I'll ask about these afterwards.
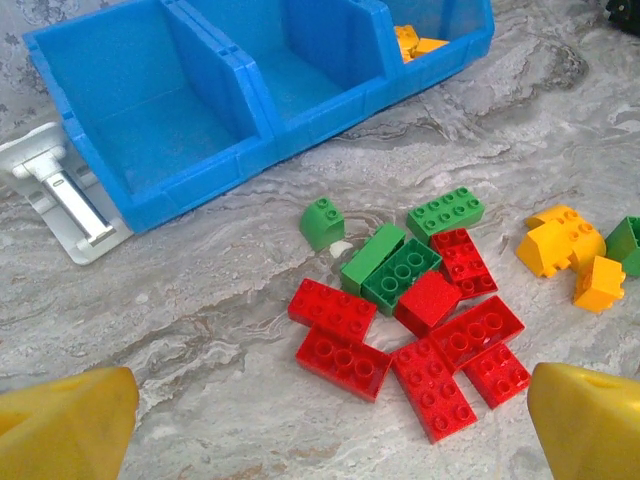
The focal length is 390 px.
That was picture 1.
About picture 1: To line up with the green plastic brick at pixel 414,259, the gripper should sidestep right.
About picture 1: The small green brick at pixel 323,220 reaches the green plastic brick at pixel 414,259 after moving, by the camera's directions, 8 cm right, 3 cm down and 1 cm back.
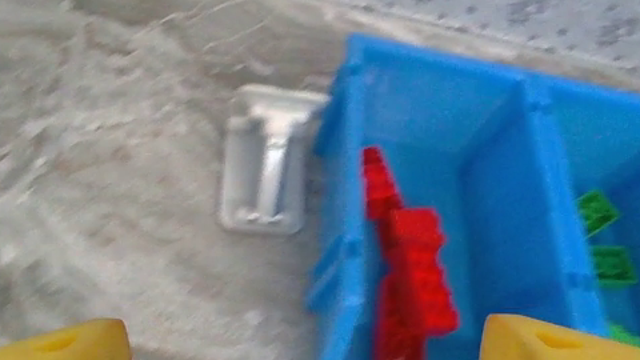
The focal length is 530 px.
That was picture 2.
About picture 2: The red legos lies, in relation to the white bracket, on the right side of it in the image.
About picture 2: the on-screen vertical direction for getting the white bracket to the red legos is down
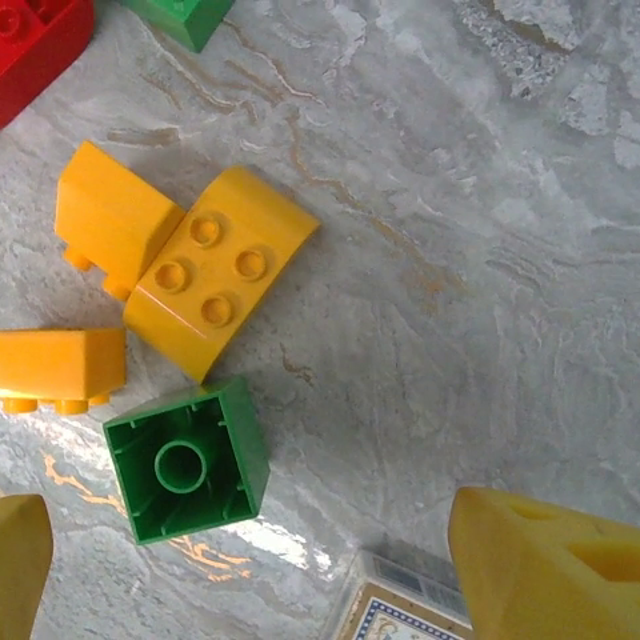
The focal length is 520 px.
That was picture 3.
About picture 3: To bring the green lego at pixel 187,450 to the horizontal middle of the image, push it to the right.
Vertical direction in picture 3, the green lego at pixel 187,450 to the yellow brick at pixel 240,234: up.
